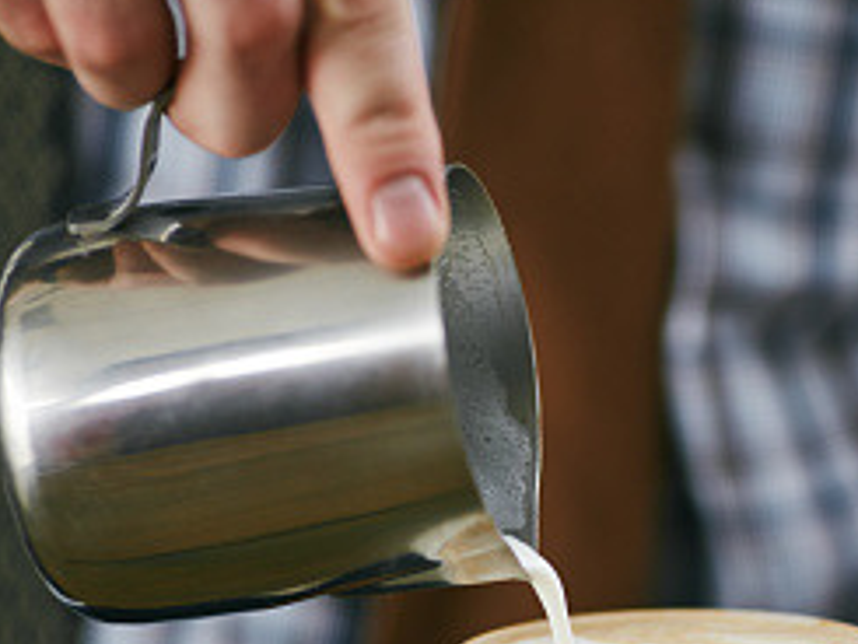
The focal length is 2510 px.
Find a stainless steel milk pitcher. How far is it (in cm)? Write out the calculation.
Location: (260, 404)
Edge pixels: (1, 397), (534, 411)
Apparent size = √((534 - 1)² + (411 - 397)²) = 533 px
Physical size ≈ 9.7 cm
Depth = focal length × physical size / apparent size = 2510 × 9.7 / 533 = 45.7 cm
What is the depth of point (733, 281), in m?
0.646
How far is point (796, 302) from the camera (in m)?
0.661
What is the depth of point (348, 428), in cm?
44.9
